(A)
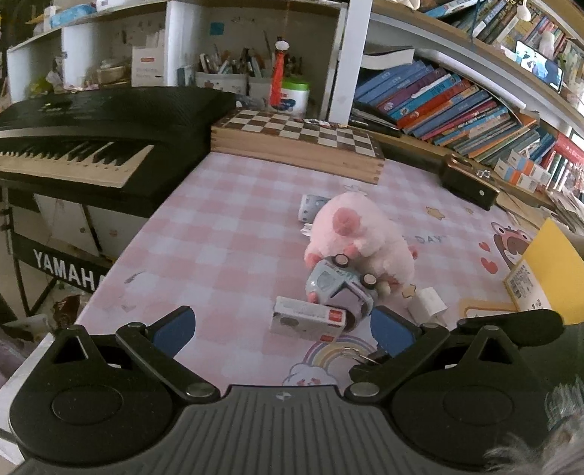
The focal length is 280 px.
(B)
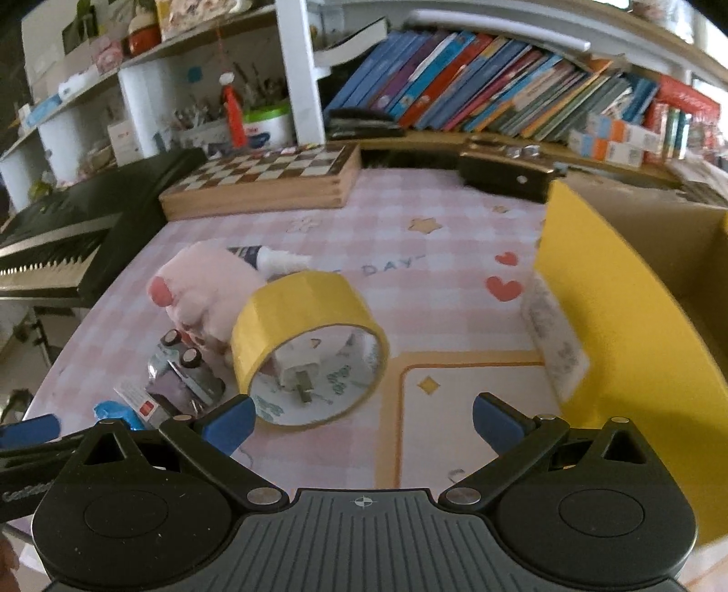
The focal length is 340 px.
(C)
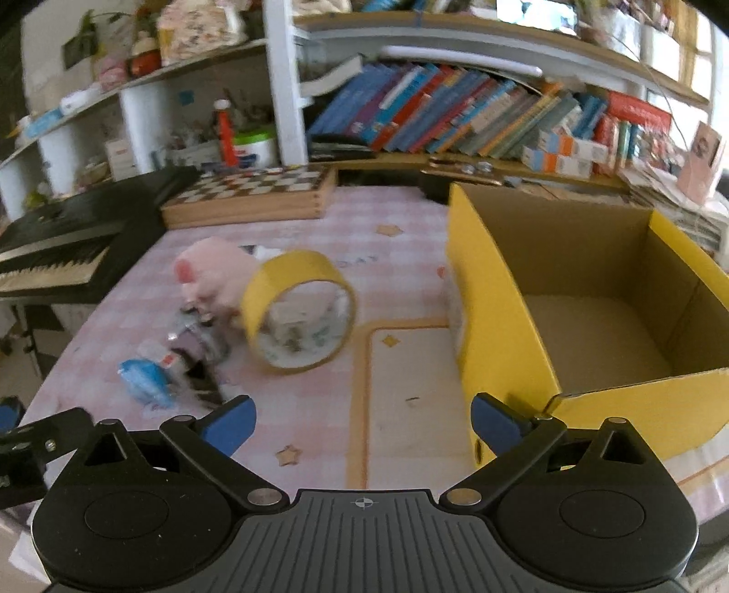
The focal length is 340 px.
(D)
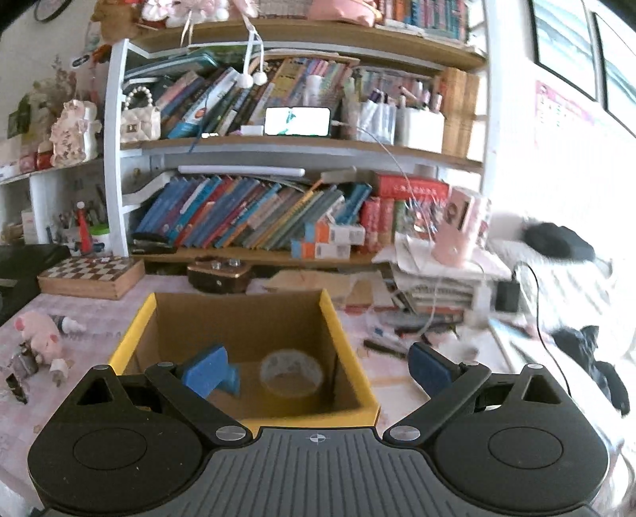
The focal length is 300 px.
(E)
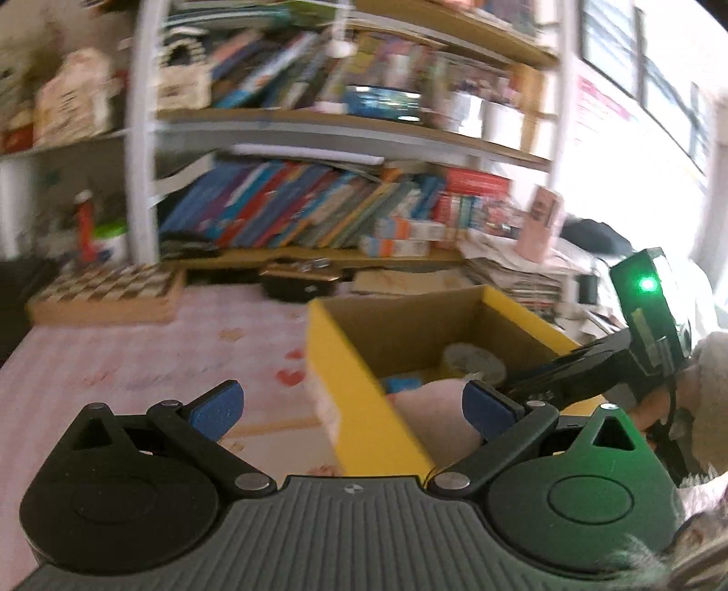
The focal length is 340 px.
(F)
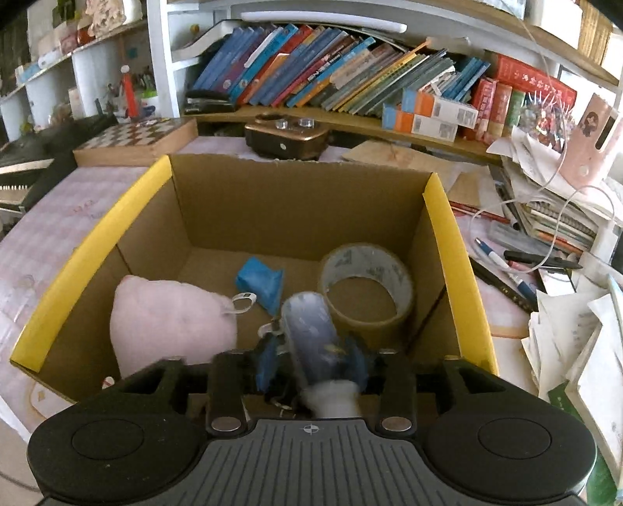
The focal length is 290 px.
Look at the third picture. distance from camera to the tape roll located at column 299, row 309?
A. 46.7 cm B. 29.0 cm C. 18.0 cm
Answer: B. 29.0 cm
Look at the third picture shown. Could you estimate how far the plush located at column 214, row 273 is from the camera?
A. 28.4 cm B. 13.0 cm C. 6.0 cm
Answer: A. 28.4 cm
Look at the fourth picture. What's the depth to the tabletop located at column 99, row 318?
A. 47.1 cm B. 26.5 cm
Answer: A. 47.1 cm
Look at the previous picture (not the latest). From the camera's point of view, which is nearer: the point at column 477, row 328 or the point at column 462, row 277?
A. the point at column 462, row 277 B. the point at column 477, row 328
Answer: B. the point at column 477, row 328
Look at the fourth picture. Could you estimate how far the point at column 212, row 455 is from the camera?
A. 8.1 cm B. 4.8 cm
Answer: B. 4.8 cm
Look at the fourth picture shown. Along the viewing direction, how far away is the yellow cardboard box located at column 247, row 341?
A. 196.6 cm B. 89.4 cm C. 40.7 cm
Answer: C. 40.7 cm
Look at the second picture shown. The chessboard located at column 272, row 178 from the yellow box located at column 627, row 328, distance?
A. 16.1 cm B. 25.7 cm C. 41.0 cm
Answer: C. 41.0 cm
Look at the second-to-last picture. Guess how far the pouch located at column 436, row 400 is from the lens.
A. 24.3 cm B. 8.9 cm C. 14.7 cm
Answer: A. 24.3 cm
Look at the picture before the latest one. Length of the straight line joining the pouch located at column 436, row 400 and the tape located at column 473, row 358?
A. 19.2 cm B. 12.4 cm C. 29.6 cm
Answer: A. 19.2 cm
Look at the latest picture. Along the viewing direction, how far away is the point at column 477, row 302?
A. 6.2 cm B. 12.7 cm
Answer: B. 12.7 cm
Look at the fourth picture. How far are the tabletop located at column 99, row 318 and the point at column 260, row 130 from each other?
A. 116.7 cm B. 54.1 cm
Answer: B. 54.1 cm
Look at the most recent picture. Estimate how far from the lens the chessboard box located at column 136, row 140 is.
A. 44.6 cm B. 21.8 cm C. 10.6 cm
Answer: A. 44.6 cm
